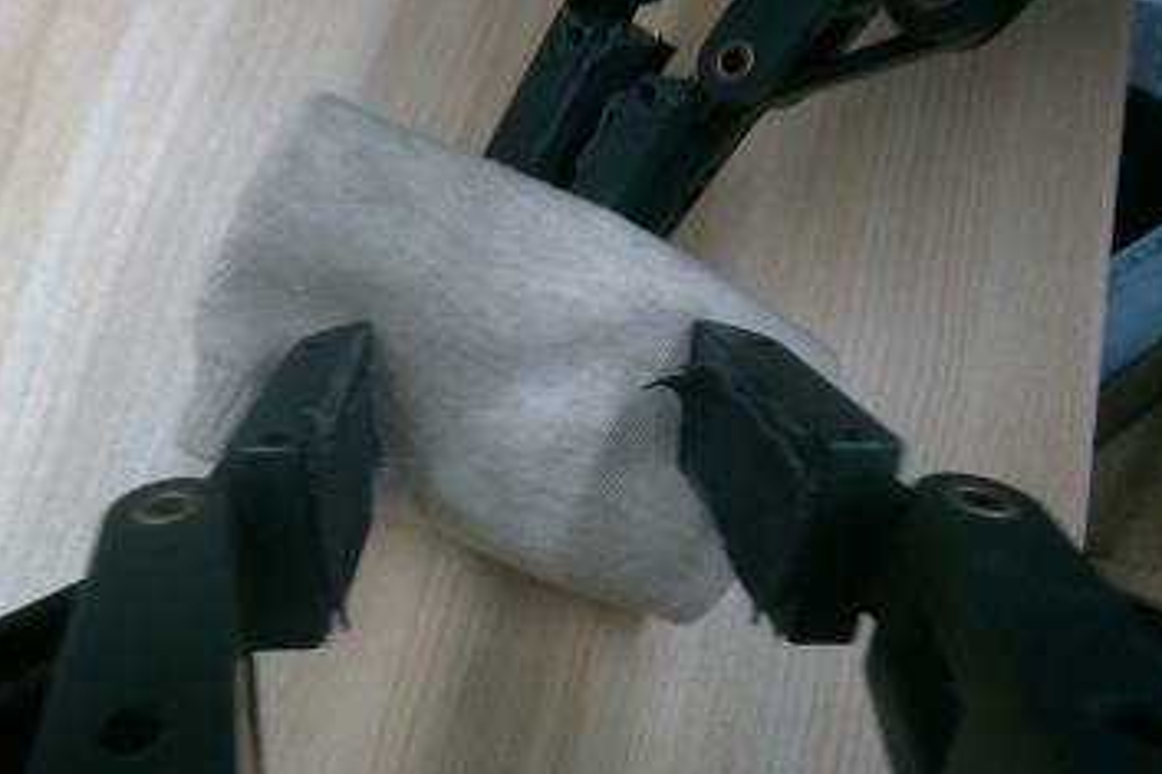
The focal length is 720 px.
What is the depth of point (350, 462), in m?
0.085
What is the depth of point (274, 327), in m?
0.099
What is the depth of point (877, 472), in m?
0.071
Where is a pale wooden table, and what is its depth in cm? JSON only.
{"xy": [936, 245], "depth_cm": 14.5}
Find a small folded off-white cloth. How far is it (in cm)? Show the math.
Pixel: (508, 393)
Edges: (442, 523), (577, 197)
Size in the image = sqrt((577 - 442)**2 + (523 - 197)**2) = 353 px
Physical size ~ 5.1 cm
Depth = focal length * physical size / size in the image = 720 * 5.1 / 353 = 10.4 cm
